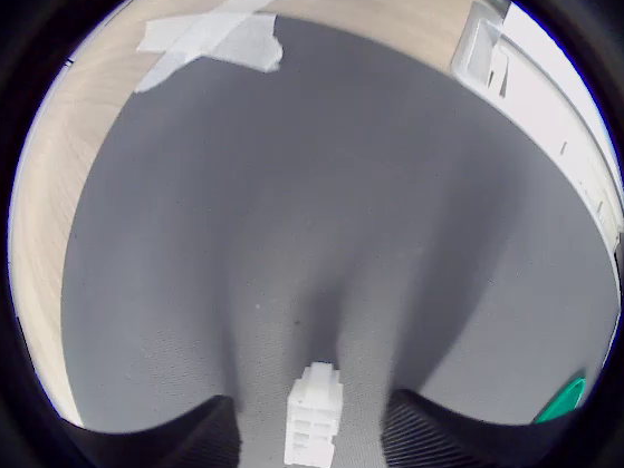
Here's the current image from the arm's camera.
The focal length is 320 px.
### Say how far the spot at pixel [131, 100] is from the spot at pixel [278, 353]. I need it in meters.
0.117 meters

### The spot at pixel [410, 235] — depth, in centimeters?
8.1 centimeters

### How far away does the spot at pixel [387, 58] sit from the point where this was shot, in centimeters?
8.5 centimeters

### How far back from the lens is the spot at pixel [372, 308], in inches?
3.2 inches

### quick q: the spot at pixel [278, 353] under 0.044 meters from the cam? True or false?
false

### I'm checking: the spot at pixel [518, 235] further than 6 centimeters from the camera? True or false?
true

